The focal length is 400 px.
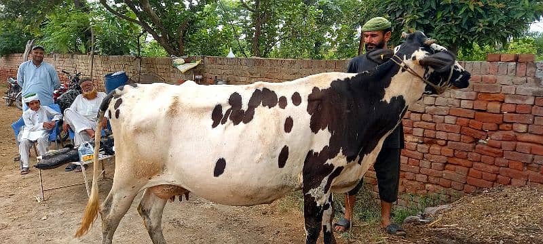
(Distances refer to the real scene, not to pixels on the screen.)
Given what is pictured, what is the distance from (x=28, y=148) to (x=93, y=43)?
576cm

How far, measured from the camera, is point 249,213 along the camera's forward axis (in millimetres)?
4719

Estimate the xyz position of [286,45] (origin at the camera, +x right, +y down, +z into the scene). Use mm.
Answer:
(366, -1830, 9516)

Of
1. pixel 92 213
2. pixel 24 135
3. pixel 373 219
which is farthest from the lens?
pixel 24 135

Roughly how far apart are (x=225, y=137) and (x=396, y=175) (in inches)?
67.7

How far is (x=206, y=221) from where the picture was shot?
4.52m

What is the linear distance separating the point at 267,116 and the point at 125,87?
130cm

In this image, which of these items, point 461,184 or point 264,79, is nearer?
point 461,184

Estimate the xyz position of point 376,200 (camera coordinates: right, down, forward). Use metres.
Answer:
(1.32, 1.00, 5.00)

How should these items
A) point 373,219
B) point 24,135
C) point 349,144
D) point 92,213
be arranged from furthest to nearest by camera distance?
point 24,135 > point 373,219 > point 92,213 > point 349,144

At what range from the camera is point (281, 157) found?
290 centimetres

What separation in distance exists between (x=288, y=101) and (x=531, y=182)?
2.61 m

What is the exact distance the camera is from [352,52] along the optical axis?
9055 mm

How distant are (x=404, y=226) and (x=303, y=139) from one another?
1759 millimetres

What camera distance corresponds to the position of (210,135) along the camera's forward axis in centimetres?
298

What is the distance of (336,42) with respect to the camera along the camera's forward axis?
29.3 feet

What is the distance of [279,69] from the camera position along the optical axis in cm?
607

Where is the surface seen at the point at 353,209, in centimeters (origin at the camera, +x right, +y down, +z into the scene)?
(98, 104, 471)

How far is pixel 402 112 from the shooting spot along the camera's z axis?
3.09 meters

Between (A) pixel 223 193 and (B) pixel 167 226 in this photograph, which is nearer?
(A) pixel 223 193

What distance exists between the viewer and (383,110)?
3039 mm

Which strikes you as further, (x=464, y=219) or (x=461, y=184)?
(x=461, y=184)

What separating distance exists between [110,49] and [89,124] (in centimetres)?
674
